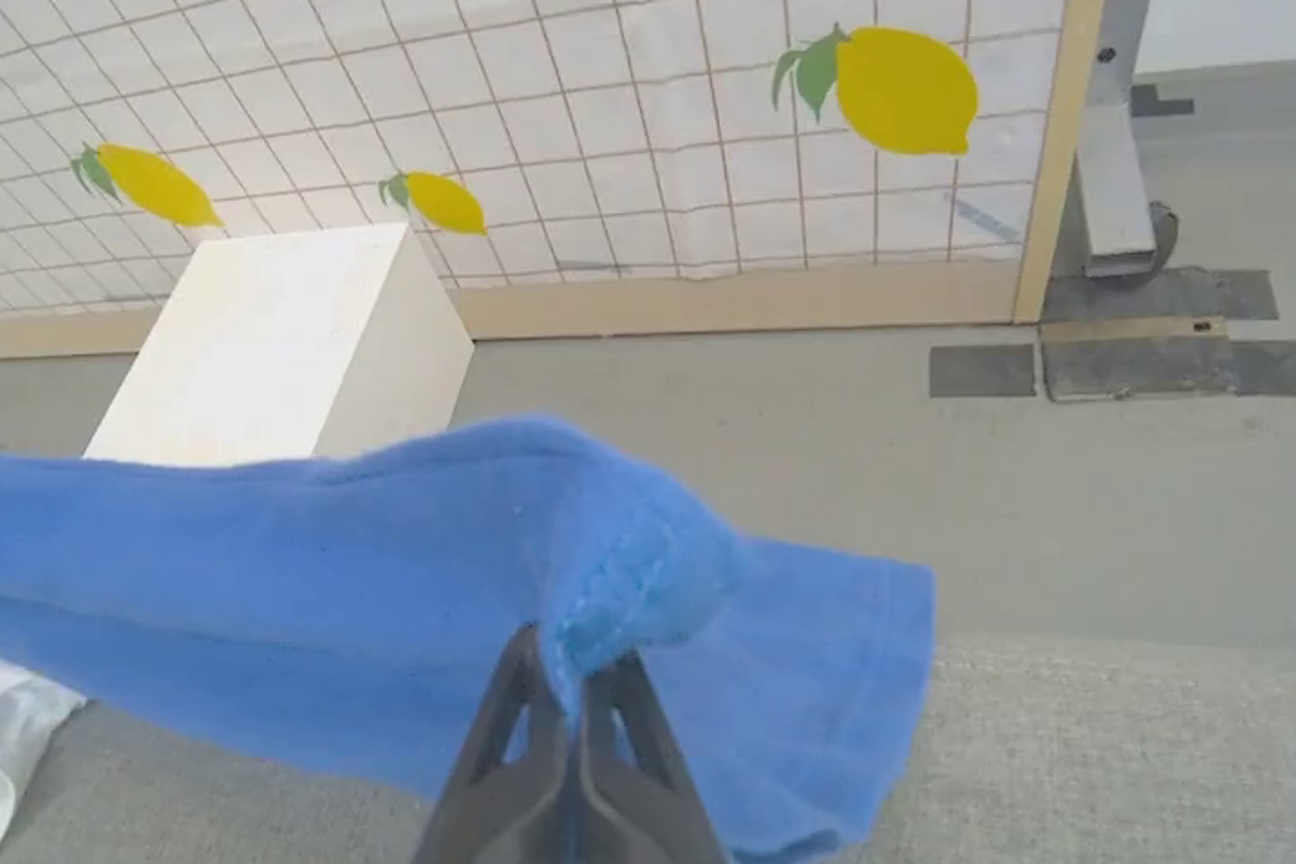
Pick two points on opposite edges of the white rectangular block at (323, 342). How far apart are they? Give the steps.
Actual size ≈ 28.3 cm
Edge pixels: (131, 366), (461, 325)
Apparent size = √((461 - 131)² + (366 - 325)²) = 333 px
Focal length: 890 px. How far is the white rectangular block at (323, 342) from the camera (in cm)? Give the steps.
Distance = focal length × actual size / apparent size = 890 × 28.3 / 333 = 75.6 cm
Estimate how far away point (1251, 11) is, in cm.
60.3
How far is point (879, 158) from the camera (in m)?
0.58
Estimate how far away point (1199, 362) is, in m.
0.59
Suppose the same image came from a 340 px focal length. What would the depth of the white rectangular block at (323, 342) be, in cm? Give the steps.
Distance = focal length × actual size / apparent size = 340 × 28.3 / 333 = 28.9 cm
